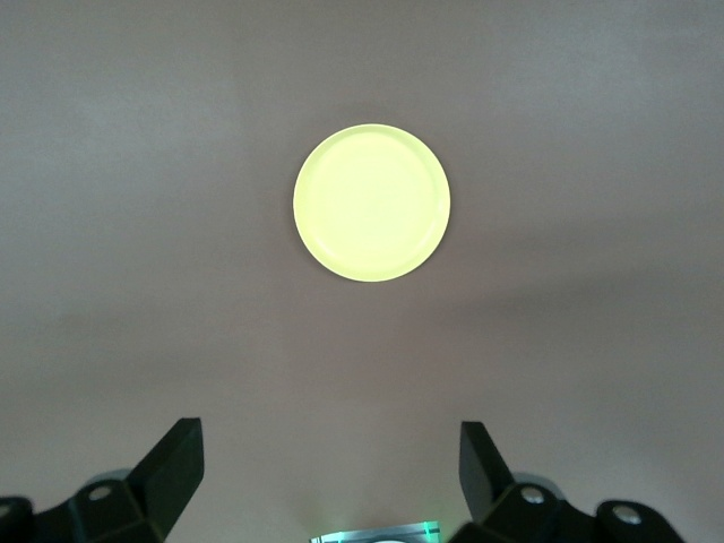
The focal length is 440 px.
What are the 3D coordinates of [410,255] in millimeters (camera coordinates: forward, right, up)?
(540, 56, 22)

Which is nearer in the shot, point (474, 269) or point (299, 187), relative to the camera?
point (299, 187)

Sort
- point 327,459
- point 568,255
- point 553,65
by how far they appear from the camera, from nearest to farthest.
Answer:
point 553,65
point 568,255
point 327,459

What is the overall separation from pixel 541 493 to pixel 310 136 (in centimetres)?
47.0

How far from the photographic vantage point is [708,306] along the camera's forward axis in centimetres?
57.1

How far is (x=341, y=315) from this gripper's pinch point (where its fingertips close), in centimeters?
40.0

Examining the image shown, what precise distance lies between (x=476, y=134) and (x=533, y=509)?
476 mm

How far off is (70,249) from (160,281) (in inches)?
4.45

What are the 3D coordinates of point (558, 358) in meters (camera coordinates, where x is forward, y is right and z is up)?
(0.585, 0.259, -0.114)

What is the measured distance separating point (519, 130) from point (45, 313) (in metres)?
0.630

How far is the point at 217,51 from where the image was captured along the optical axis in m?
0.483

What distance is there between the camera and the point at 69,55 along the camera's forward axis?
0.481 m

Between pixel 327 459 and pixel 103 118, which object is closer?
pixel 103 118

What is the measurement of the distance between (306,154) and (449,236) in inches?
7.87

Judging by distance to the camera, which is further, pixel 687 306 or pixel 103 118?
pixel 687 306

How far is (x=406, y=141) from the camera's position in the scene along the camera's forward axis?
503 mm

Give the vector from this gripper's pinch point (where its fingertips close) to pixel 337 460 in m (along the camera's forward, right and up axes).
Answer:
(0.452, -0.028, -0.205)

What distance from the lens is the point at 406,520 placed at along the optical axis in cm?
64.4

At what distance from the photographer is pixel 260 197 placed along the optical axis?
1.722ft

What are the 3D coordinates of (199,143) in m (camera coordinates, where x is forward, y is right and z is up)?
(0.507, -0.192, 0.152)

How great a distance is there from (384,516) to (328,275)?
37.5 cm

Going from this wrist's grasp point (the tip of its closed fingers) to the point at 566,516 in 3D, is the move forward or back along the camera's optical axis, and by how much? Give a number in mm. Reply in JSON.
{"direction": "back", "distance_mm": 62}

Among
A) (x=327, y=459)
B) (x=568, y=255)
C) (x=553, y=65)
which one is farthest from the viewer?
(x=327, y=459)

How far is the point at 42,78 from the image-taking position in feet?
1.594

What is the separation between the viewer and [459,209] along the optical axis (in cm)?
53.4

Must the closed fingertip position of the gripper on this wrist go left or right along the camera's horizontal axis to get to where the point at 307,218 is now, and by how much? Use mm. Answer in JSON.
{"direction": "left", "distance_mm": 59}

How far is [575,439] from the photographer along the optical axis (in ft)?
2.021
